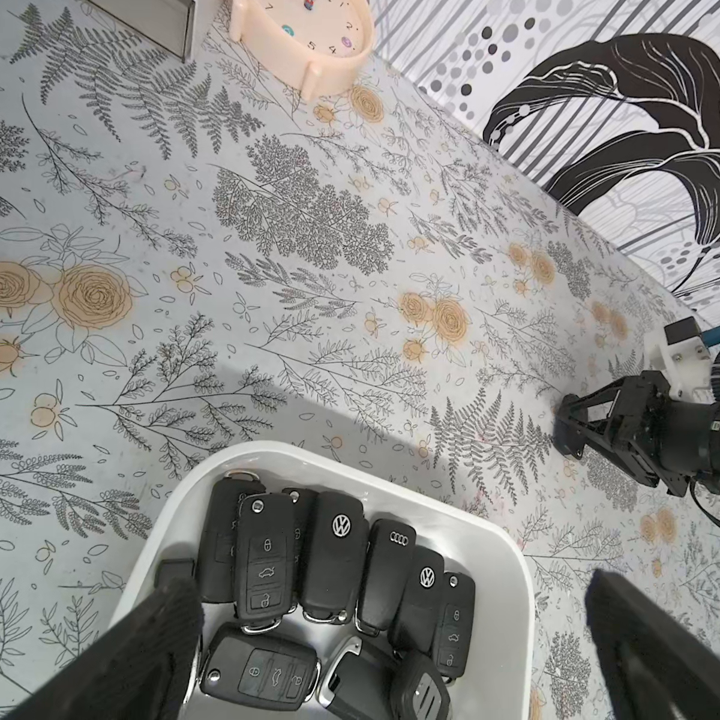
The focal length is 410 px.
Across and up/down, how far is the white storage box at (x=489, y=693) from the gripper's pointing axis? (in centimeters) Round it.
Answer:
Right by 7 cm and down by 24 cm.
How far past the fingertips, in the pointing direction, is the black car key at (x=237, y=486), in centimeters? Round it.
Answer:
13 cm.
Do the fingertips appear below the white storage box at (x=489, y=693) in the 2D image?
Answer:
No.
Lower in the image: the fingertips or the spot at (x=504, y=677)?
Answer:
The spot at (x=504, y=677).
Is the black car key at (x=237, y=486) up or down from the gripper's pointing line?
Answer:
Down.
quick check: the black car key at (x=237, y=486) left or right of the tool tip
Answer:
Left.
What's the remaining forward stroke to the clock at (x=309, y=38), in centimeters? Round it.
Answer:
37 cm.
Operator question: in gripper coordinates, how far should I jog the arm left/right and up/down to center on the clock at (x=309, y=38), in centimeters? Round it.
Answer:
Left by 7 cm and up by 17 cm.
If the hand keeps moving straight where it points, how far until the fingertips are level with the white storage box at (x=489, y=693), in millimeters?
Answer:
95 mm.
